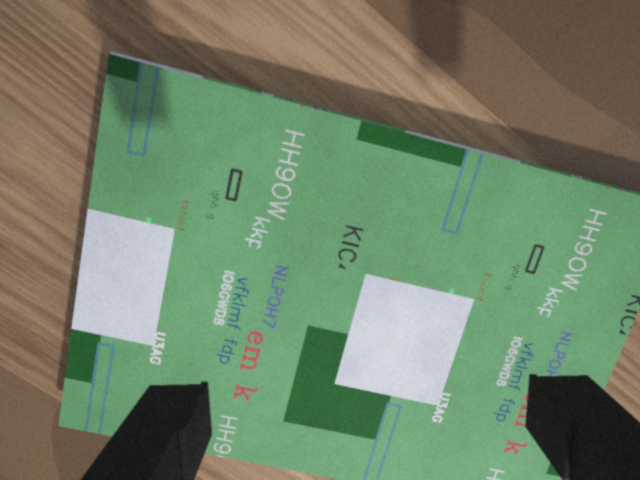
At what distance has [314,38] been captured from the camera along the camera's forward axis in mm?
168

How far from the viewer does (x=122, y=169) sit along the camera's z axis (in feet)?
0.56

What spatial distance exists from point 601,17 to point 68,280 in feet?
0.75

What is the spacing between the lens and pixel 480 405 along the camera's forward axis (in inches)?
7.60

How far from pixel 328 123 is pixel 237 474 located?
0.530 feet

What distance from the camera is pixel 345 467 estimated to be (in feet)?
0.66

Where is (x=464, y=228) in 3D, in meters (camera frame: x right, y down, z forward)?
(0.056, -0.004, 0.175)

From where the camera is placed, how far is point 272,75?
0.561 feet

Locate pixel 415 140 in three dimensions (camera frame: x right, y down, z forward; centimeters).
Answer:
(3.5, -3.7, 16.7)

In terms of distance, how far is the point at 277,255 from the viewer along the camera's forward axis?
0.18m

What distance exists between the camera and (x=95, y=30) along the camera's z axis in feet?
0.55

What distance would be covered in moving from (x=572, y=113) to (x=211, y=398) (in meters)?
0.18

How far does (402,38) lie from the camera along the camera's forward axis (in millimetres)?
168

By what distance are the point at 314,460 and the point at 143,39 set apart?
181 mm

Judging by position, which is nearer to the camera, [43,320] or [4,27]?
[4,27]

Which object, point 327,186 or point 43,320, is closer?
point 327,186
